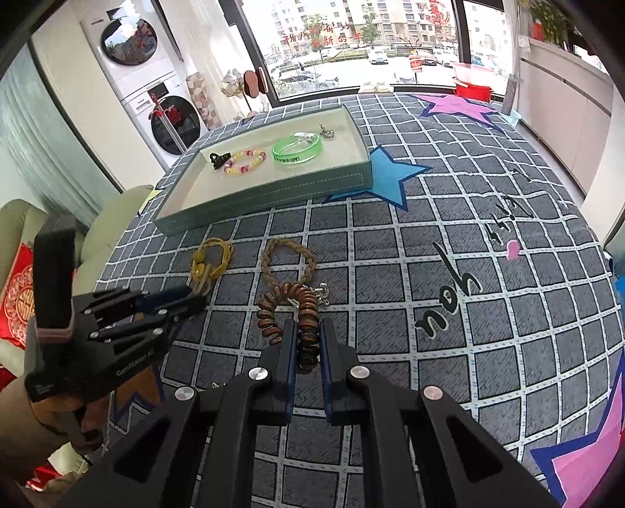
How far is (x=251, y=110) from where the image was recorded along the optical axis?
1.669m

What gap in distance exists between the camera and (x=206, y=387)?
167 mm

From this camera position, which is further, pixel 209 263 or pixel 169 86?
pixel 169 86

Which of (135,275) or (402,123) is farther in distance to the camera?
(402,123)

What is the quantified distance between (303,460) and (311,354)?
8.9cm

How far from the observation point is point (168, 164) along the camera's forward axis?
1360 mm

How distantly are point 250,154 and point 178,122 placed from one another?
158.5 centimetres

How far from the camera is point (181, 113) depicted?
1358 mm

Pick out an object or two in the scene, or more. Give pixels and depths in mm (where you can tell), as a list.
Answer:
- pale green sofa cushion (113, 219): 614 mm
- brown beaded bracelet (309, 309)
- red pillow (18, 297)

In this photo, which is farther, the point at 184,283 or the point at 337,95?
the point at 337,95

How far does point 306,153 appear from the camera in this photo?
0.299m

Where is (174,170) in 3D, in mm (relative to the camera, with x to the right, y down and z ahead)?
(-303, -221, 463)

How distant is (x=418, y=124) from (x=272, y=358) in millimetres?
394

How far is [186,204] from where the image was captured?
0.337 m

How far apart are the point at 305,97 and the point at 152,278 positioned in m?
2.119

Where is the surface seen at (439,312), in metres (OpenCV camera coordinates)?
(0.097, 0.033, 0.153)

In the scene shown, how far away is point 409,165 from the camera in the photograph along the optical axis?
0.253 meters

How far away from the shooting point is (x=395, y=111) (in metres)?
0.354
